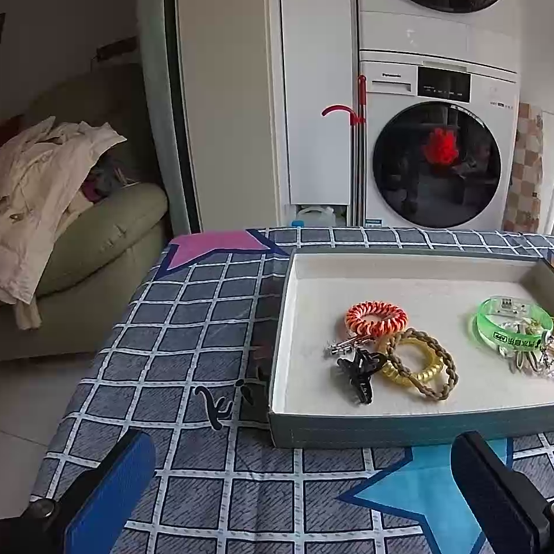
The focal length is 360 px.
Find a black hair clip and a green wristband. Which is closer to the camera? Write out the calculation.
Black hair clip: at (364, 363), depth: about 24.8 cm
Green wristband: at (509, 308), depth: about 30.0 cm
Depths: 24.8 < 30.0
Closer to the camera: black hair clip
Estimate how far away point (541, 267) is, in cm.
34.0
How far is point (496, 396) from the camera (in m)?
0.235
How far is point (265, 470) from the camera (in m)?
0.205
